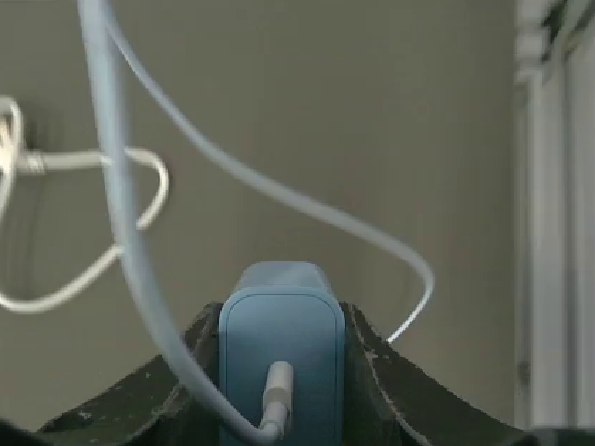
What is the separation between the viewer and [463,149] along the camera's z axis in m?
0.39

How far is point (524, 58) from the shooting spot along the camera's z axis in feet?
1.33

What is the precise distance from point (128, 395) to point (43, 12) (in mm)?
480

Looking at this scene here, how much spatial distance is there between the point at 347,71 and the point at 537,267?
0.20m

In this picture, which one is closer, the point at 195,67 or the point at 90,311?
the point at 90,311

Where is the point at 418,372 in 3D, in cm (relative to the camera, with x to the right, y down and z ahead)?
(2.1, 2.6, 9.7)

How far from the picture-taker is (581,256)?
0.39 m

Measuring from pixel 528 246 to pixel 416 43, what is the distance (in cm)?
17.0

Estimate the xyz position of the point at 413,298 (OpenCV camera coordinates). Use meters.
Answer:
(0.078, 0.051, 0.373)

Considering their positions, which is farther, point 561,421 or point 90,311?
point 90,311

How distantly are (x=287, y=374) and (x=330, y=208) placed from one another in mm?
284

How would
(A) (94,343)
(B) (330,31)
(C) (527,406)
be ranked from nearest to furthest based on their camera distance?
(C) (527,406), (A) (94,343), (B) (330,31)

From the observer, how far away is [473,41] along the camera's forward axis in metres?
0.41

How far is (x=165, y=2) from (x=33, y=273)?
24.1cm

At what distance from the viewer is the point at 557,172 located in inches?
15.89

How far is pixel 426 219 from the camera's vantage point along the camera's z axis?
385 mm

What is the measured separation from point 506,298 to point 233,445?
0.29m

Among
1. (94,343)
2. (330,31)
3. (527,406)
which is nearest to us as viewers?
(527,406)

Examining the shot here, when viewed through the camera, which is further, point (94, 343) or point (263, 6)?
point (263, 6)

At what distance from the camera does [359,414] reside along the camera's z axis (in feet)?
0.30

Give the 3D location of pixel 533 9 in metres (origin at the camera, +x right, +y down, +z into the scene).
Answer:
(0.178, -0.161, 0.422)

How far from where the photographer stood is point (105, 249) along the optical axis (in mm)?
414

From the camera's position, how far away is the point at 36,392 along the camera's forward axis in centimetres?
39.5
